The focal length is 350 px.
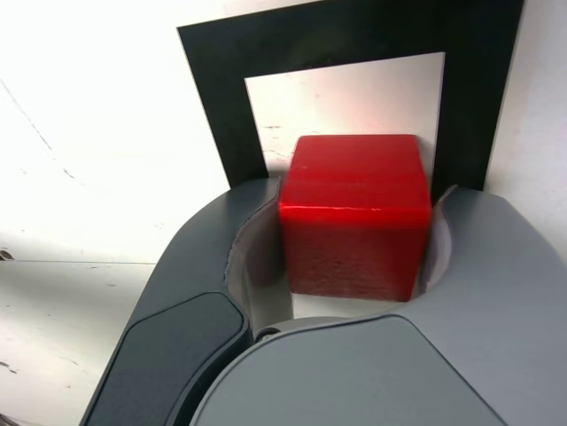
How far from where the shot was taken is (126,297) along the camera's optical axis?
0.725 feet

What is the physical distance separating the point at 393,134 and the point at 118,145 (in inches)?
4.27

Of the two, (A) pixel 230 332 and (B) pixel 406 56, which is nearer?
(A) pixel 230 332

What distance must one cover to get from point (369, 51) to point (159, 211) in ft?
0.38

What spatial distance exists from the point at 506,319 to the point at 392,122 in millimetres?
74

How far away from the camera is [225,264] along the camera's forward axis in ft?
0.27

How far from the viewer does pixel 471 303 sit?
0.06m

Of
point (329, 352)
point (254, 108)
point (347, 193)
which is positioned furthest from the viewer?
point (254, 108)

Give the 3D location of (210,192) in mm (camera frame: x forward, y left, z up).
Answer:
(150, 30, 9)

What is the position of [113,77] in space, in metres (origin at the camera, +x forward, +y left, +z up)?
(0.123, 0.060, 0.049)

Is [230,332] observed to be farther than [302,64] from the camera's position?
No

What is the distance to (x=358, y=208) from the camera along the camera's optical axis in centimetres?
9.4

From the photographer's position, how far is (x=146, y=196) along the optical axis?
0.520 ft

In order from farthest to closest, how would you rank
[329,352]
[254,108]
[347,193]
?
[254,108] > [347,193] > [329,352]

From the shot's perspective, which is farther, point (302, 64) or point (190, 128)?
point (190, 128)

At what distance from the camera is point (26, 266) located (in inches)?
8.64

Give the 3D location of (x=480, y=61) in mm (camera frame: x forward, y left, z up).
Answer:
(99, -58, 44)

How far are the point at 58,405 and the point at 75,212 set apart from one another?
373 mm

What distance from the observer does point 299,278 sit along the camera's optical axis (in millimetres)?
116

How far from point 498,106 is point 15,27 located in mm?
161

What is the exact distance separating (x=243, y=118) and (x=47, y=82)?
7.6 centimetres

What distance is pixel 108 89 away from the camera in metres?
0.13

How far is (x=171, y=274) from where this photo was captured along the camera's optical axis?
0.08 metres
